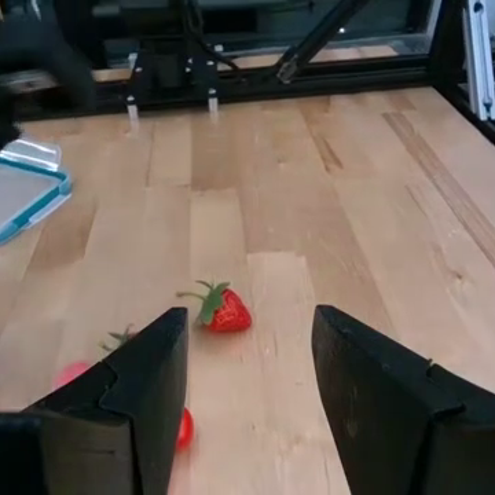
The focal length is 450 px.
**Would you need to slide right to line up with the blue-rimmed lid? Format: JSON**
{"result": false}

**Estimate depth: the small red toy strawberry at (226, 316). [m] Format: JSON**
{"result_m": 0.302}

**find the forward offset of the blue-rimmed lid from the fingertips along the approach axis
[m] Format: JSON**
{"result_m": 0.359}

